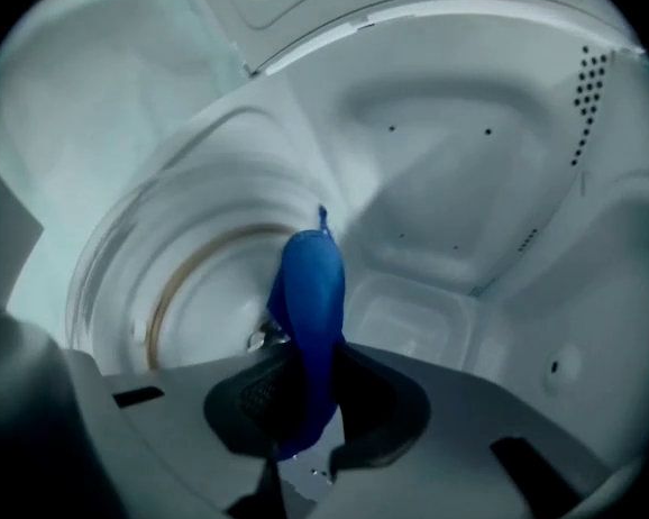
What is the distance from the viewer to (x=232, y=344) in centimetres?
10.2

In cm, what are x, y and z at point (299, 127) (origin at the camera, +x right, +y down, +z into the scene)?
(-1.7, -9.2, 10.0)

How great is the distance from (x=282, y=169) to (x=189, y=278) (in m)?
0.086

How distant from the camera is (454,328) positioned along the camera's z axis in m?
0.190

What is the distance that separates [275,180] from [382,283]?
214 mm

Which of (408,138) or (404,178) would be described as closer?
(408,138)

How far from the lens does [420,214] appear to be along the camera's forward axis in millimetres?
156

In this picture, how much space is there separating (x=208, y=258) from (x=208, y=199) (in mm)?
32

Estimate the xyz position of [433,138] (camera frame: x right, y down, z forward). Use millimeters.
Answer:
(73, -80, 88)

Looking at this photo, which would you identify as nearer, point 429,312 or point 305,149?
point 305,149

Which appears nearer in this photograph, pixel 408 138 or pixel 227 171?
pixel 227 171

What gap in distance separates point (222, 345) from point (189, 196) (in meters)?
0.093

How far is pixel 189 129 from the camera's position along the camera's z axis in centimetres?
5.6

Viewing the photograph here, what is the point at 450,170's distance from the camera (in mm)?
100

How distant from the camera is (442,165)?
3.97 inches

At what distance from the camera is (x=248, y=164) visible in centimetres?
8.4

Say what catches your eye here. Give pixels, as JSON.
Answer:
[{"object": "blue cloth", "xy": [312, 275]}, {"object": "glass turntable plate", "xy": [183, 298]}]

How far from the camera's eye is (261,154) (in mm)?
87
